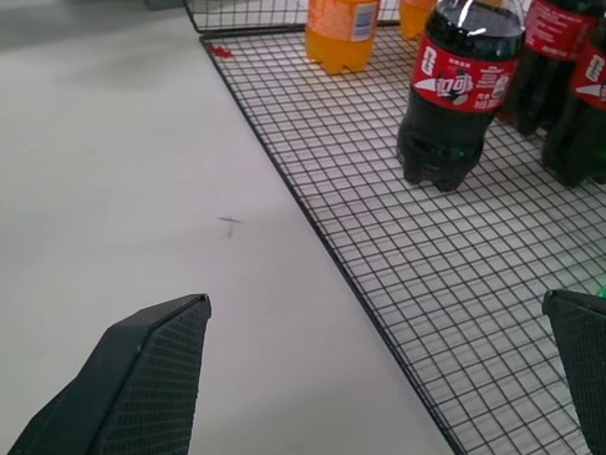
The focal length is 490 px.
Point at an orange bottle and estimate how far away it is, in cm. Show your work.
Position in the image: (344, 8)
Opposite edges: (308, 22), (374, 30)
Size in the image = √((374 − 308)² + (30 − 22)²) = 66 px
True size ≈ 5.7 cm
Distance = focal length × true size / size in the image = 490 × 5.7 / 66 = 42.3 cm
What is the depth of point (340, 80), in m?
0.439
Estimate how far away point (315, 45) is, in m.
0.427
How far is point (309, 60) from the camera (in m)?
0.456
